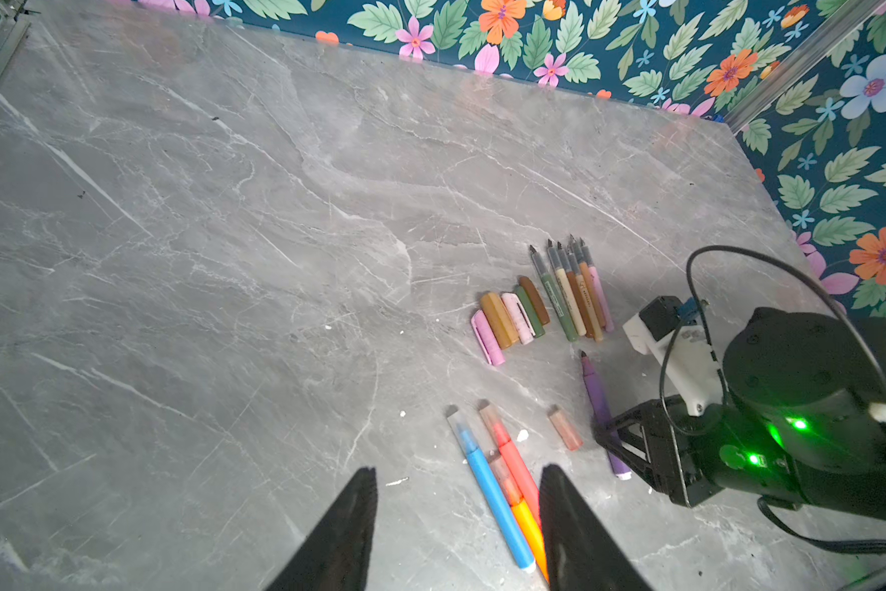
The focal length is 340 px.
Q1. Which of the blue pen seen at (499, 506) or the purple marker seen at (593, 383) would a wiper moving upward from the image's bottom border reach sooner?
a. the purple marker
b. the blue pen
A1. b. the blue pen

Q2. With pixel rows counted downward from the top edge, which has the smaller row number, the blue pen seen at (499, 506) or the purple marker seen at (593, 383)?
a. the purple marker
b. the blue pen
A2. a. the purple marker

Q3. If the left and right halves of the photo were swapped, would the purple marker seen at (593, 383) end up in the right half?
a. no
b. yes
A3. a. no

